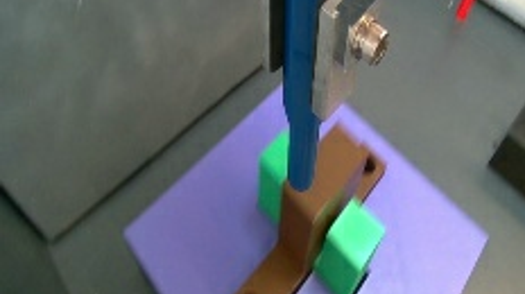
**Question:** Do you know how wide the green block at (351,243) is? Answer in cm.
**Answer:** Best guess: 3.2 centimeters.

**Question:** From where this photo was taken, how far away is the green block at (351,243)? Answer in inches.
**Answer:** 9.8 inches, roughly.

